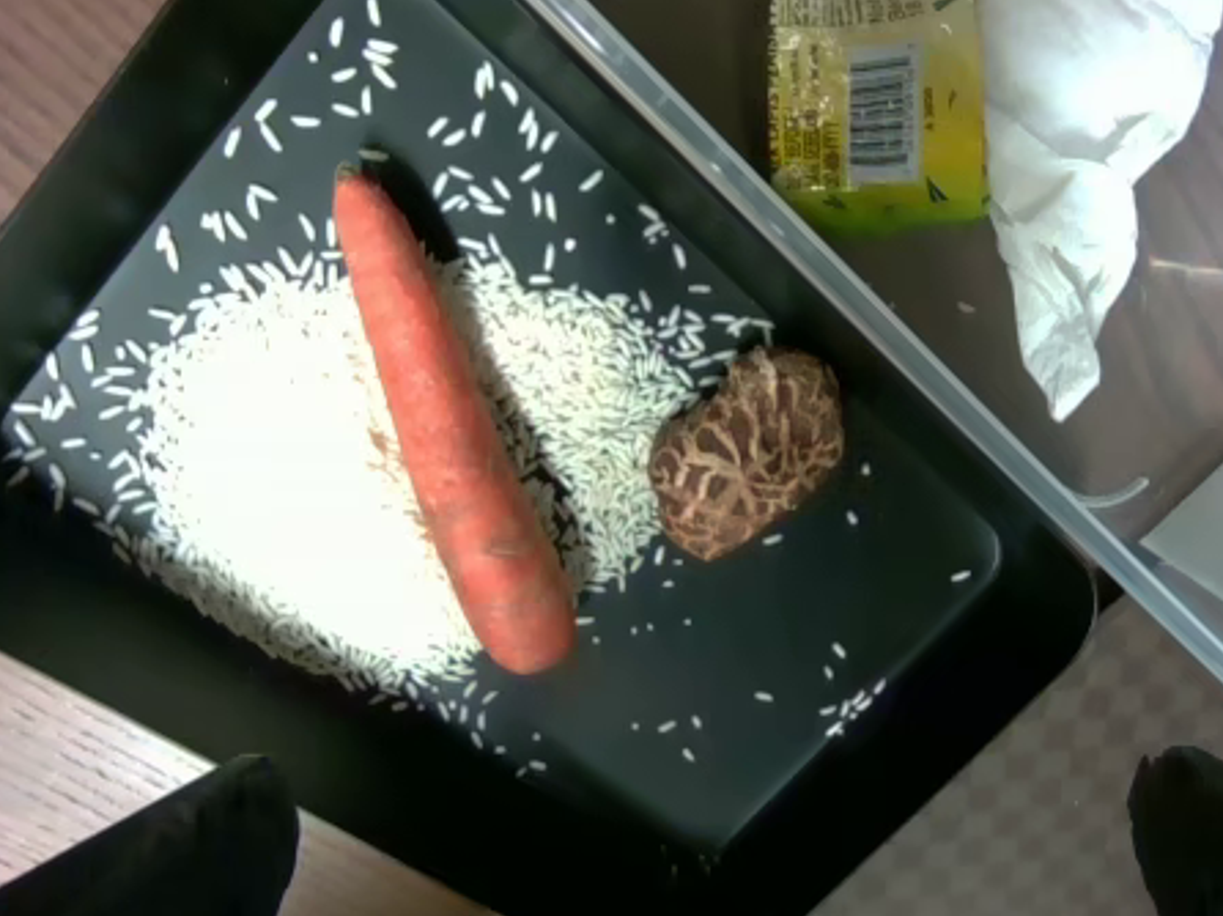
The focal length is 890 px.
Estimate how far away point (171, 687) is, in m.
0.229
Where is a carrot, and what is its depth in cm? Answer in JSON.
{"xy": [494, 549], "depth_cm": 22.9}
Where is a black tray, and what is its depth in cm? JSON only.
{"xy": [659, 857], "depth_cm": 30.9}
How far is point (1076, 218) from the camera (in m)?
0.234
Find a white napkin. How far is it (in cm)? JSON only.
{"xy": [1098, 53], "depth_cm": 21.8}
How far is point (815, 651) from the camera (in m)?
0.292
